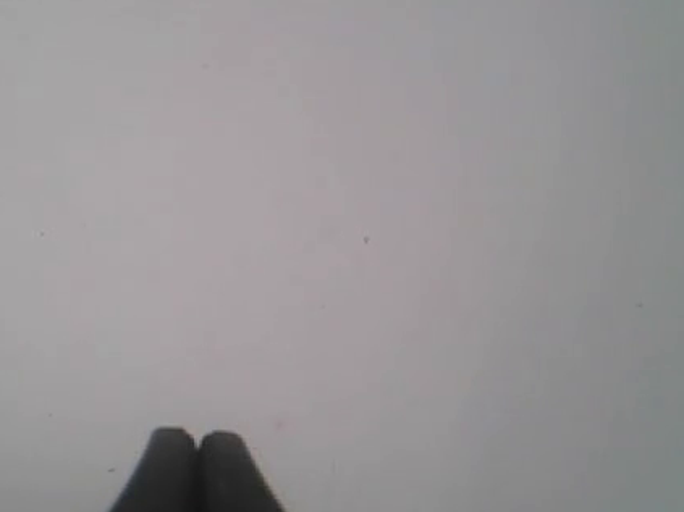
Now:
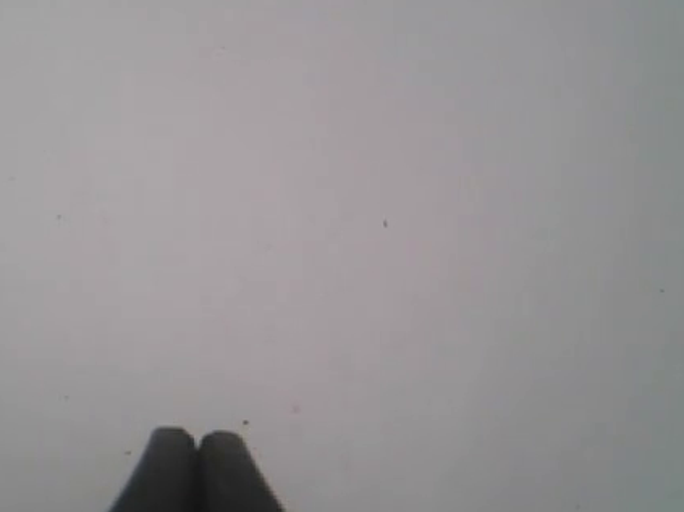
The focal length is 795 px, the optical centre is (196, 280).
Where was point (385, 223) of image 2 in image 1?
[368, 235]
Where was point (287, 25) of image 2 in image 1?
[268, 38]
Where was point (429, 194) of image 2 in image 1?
[411, 205]
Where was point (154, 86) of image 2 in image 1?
[137, 100]
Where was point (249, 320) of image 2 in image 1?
[234, 333]
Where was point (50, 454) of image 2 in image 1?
[35, 471]
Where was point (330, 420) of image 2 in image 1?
[316, 432]
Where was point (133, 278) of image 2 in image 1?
[117, 292]
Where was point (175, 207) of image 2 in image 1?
[159, 220]
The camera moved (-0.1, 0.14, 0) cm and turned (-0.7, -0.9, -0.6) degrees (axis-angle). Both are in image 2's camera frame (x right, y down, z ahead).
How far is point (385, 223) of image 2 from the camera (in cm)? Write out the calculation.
In image 1: (368, 235)
Lens distortion: small
Without the rotation = (368, 235) rotated by (0.7, 0.9, 0.6) degrees = (382, 227)
Parallax in y = 227 - 223 = 4 px, too small to triangulate
Depth by eye ≈ 29.9 cm
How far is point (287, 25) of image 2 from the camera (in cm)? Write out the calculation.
In image 1: (268, 38)
Lens distortion: small
Without the rotation = (268, 38) rotated by (0.7, 0.9, 0.6) degrees = (284, 28)
Parallax in x = 284 - 287 = -3 px, too small to triangulate
Depth by eye ≈ 32.2 cm
